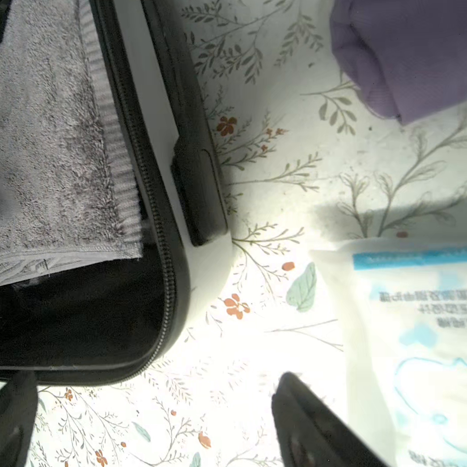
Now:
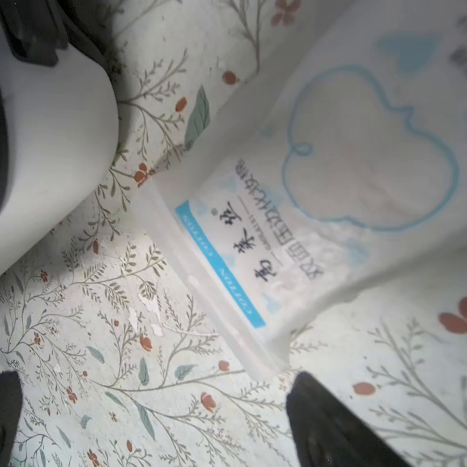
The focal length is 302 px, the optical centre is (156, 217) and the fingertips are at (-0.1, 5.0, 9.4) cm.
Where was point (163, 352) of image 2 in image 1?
[223, 454]
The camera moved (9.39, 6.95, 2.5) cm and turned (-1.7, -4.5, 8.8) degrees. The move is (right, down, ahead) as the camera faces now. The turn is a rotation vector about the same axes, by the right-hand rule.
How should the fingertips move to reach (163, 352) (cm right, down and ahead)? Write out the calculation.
Match in image 1: (223, 454)
Lens distortion: small
With the camera's turn undone = (223, 454) rotated by (1.7, 4.5, -8.8) degrees = (282, 431)
Disparity in x = 282 − 163 = 119 px
Pixels from centre = 282 − 156 = 126 px
Depth = (focal length × move right − pixels from centre × move ahead) ÷ disparity = (302 × 9.39 − 126 × 2.5) ÷ 119 = (2835.78 − 315) ÷ 119 = 2520.78 ÷ 119 = 21.2 cm
Right of the camera ≈ 0.5 cm
Down from the camera ≈ 8.9 cm
Offset = (right, down, depth) − fingertips = (0.5, 8.9, 21.2) − (-0.1, 5.0, 9.4) = (0.6, 3.9, 11.8) cm
Between the fingers? no
